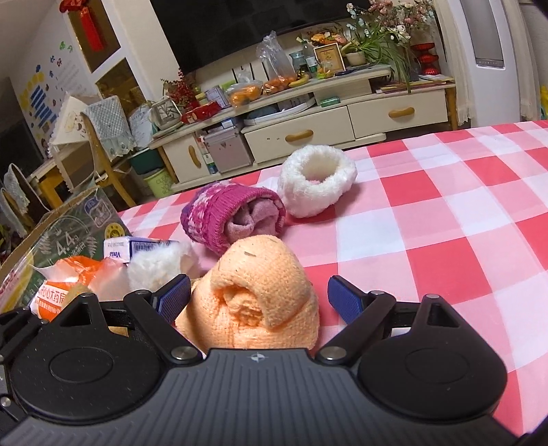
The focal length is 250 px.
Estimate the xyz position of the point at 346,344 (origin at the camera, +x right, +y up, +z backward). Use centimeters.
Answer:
(2.2, -3.2, -6.4)

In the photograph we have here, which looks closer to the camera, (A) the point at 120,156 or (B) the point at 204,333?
(B) the point at 204,333

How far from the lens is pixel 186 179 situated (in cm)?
141.8

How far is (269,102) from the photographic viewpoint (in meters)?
1.089

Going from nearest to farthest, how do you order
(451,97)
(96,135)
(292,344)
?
1. (292,344)
2. (451,97)
3. (96,135)

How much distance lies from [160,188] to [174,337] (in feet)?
5.227

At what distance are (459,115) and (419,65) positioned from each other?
342mm

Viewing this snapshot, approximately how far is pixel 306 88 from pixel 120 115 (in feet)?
3.815

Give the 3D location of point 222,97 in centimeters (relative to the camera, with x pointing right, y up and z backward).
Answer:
(-24.2, 70.4, -121.4)

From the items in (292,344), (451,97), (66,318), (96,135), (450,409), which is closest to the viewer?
(450,409)

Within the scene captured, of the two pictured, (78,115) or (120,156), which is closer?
(78,115)

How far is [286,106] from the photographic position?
114.3 cm

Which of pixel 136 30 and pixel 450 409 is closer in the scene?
pixel 450 409

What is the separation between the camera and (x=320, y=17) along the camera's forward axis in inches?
37.55

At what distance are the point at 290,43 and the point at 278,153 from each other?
0.648 metres

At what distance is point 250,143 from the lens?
1212mm

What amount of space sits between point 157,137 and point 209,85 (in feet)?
1.436

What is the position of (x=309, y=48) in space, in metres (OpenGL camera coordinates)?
(0.215, 0.954, -1.085)

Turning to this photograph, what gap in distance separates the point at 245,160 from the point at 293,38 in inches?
29.41

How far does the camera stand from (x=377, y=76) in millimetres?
959

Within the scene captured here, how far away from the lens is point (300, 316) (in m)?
0.116

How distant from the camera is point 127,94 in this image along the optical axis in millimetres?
1412

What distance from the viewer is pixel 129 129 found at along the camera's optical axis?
1.396 meters
